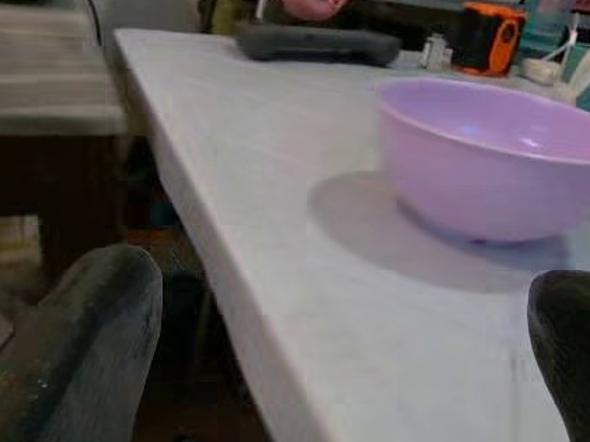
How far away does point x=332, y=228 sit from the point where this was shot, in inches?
Depth: 11.8 inches.

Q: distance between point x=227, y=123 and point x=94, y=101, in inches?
Roughly 3.9 inches.

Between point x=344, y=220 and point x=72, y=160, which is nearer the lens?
Pretty sure it's point x=344, y=220.

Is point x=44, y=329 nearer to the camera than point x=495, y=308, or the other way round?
Point x=44, y=329 is nearer.

